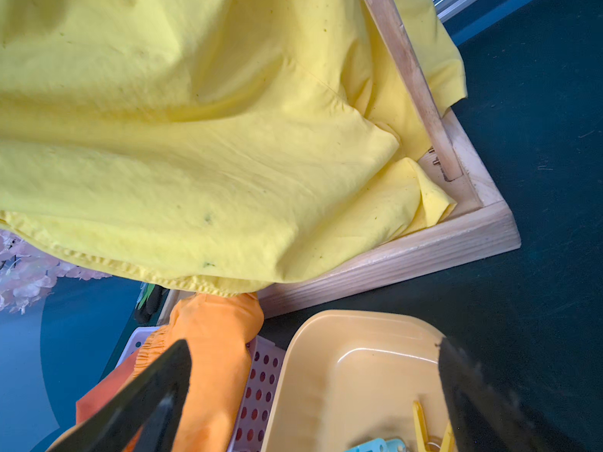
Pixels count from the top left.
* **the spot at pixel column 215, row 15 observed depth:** 0.168 m
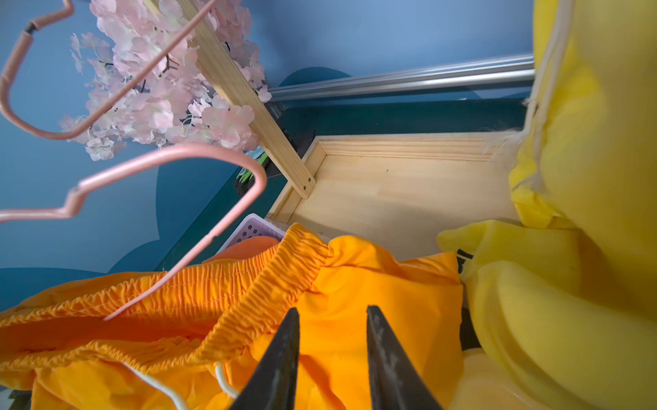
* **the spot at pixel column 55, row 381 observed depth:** 0.187 m
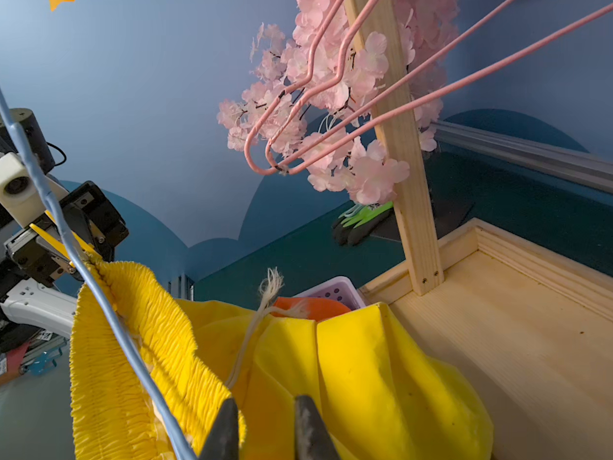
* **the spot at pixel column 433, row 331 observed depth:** 0.494 m
